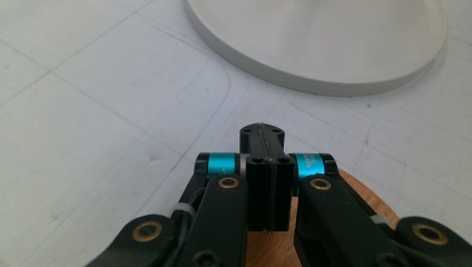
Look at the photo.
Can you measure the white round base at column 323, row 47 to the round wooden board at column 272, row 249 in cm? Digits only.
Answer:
12.8
